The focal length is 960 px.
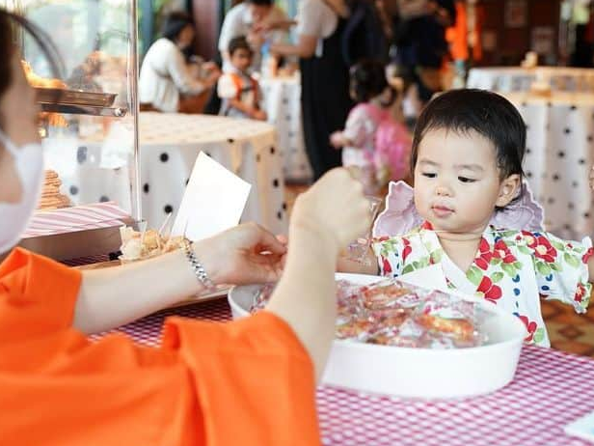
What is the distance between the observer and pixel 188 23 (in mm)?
7550

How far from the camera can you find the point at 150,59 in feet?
23.1

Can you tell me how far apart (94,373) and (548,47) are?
23.3 meters

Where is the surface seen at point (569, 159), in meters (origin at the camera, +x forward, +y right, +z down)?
(6.38, 1.79, -0.42)

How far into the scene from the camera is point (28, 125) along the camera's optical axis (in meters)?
1.06

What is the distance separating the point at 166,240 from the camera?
6.20 ft

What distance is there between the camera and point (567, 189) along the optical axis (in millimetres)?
6405

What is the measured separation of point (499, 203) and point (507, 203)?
0.04m

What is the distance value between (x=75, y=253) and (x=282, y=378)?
1128mm

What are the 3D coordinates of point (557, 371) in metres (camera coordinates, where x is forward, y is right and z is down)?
(1.37, 0.37, 0.21)

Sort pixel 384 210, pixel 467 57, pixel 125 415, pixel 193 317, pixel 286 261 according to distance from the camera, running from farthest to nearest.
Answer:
pixel 467 57, pixel 384 210, pixel 193 317, pixel 286 261, pixel 125 415

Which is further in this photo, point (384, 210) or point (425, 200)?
point (384, 210)

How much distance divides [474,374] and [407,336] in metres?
0.11

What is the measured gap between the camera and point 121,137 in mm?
2715

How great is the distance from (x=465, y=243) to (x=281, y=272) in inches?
22.9

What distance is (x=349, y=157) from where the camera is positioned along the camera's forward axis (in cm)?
705

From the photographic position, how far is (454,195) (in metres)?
1.89

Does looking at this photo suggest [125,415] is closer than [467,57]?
Yes

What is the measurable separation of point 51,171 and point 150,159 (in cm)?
178

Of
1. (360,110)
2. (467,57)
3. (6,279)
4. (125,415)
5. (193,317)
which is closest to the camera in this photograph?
(125,415)

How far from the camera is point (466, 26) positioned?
2096 cm

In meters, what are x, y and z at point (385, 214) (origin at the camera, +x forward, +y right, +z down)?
(2.22, 0.20, -0.02)
